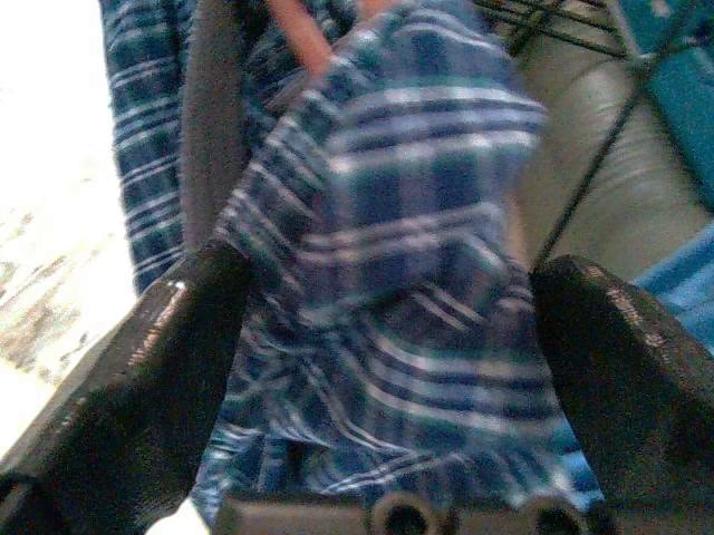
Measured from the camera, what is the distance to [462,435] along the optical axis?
8.4cm

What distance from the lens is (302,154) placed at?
0.091m

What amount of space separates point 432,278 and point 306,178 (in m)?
0.032

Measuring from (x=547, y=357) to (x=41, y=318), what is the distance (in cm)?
90.1

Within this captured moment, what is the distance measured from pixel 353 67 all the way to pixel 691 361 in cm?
7.4

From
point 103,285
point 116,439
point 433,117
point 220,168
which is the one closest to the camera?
point 116,439

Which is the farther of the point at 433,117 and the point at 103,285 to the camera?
the point at 103,285

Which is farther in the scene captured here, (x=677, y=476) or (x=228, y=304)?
(x=228, y=304)

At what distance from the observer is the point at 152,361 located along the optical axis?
6.1 cm

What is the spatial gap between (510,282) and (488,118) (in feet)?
0.100

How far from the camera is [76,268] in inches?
32.68

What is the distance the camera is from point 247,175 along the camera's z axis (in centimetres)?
9.8

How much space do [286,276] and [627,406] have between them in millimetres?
64

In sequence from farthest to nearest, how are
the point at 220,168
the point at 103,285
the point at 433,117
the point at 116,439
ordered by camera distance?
the point at 103,285 → the point at 220,168 → the point at 433,117 → the point at 116,439

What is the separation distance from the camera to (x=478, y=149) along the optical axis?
0.265 ft

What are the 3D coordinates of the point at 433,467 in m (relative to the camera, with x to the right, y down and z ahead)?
(0.014, 0.041, 0.089)

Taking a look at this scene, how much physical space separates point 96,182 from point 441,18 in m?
1.021

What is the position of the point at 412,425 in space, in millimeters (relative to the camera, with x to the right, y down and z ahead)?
(10, 31, 86)

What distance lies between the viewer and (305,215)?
0.301ft

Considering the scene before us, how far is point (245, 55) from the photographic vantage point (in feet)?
0.407

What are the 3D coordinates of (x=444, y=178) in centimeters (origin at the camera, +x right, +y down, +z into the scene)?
(1.5, -1.5, 8.1)

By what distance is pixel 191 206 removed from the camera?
11.5 centimetres

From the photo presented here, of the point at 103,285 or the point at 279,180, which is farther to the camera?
the point at 103,285
